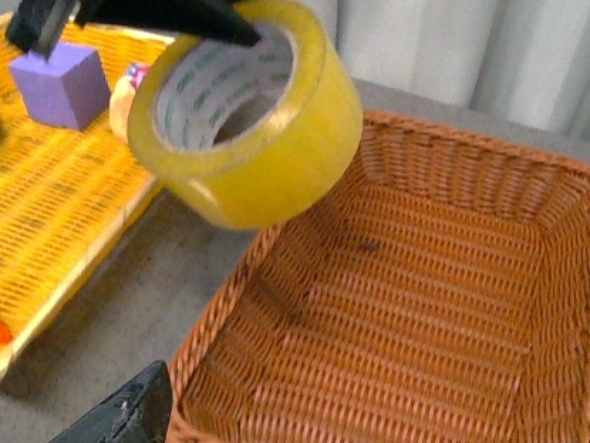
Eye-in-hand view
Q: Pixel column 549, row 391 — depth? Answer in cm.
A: 35
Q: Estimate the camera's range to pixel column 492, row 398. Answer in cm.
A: 37
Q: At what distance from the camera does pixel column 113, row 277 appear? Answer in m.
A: 0.46
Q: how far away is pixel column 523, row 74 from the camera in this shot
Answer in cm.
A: 61
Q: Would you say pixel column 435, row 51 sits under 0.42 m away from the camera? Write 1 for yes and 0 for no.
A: 0
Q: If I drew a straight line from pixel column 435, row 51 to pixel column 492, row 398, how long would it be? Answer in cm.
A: 40
